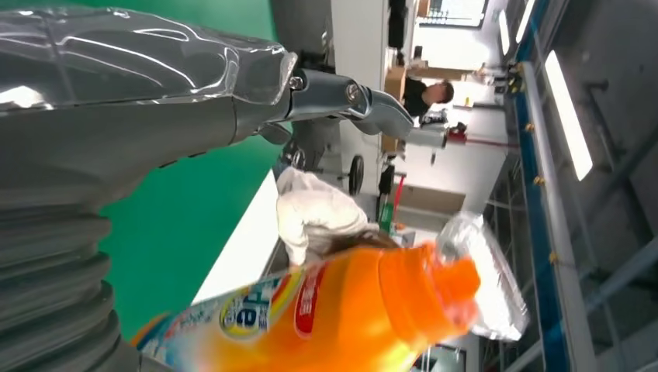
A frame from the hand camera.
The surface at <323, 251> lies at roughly 104.5 cm from the camera.
